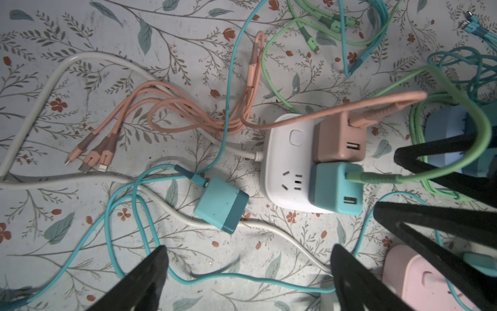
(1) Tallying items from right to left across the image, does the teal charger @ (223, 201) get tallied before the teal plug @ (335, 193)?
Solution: no
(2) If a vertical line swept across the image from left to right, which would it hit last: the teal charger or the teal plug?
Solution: the teal plug
